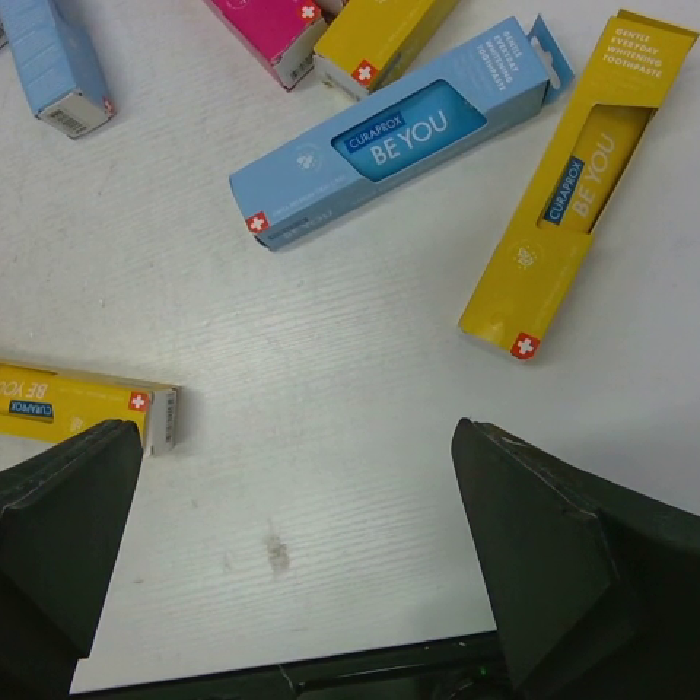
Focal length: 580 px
In which horizontal direction in the image should the gripper be moved to increase its clearance from the yellow carton @ <639, 57>?
Left

Need to move the gripper toward the light blue carton @ <493, 80> — which way sideways should it go?
Right

